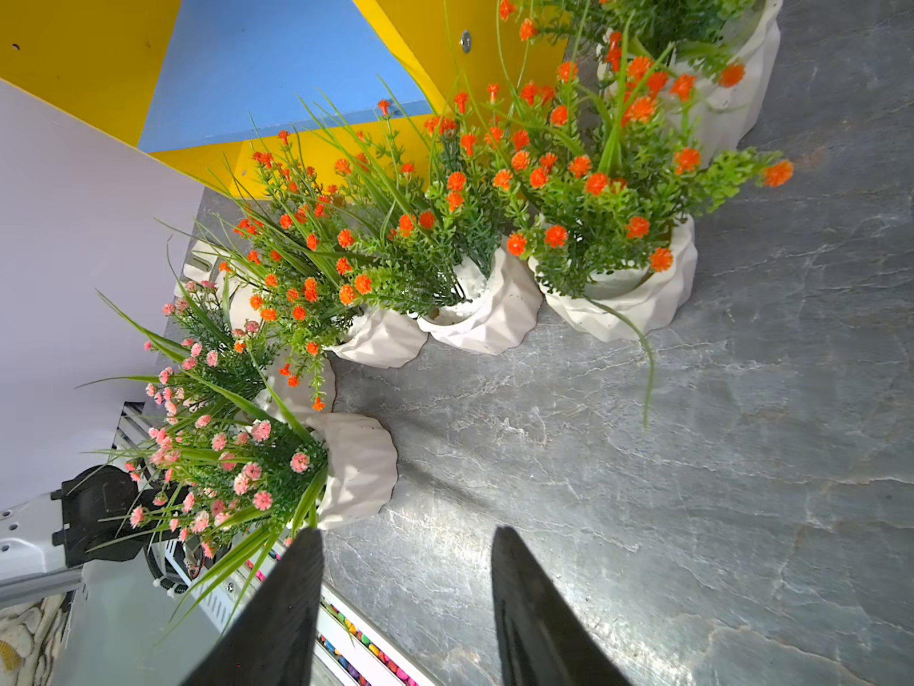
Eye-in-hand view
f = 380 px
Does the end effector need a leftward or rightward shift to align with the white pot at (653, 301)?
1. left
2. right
2
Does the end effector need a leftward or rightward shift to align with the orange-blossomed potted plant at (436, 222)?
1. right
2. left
1
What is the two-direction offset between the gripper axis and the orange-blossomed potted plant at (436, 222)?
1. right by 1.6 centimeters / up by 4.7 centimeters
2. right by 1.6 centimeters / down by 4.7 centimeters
1
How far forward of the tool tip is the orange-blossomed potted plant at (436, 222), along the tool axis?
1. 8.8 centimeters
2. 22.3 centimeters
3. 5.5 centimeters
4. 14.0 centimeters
4
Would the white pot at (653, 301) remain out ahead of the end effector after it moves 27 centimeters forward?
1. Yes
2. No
2
